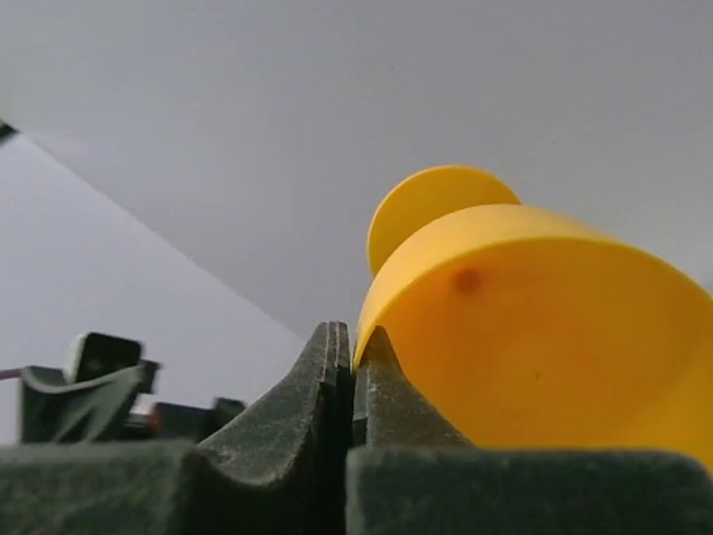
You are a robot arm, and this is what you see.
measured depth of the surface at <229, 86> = 82.5 cm
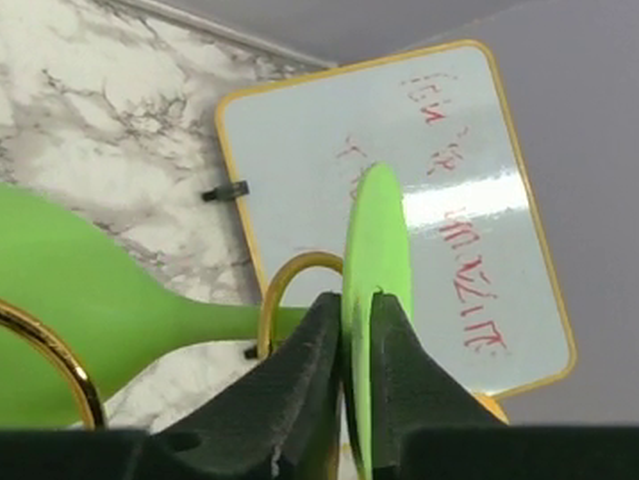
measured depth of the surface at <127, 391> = 53.8 cm
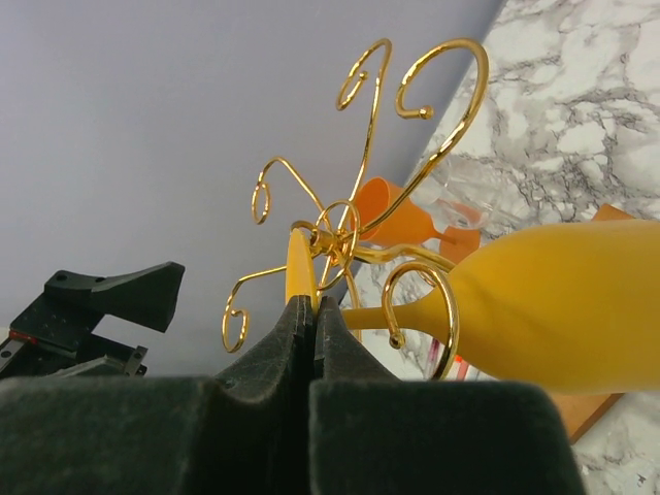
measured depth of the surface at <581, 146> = 46.3 cm
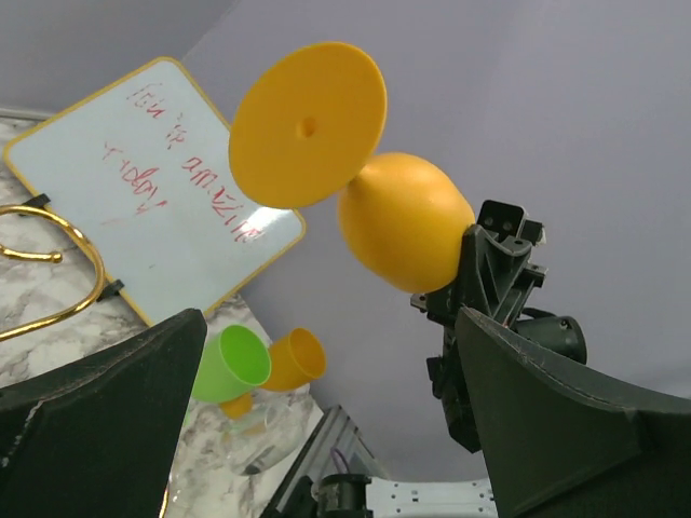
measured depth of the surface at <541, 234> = 39.8 cm
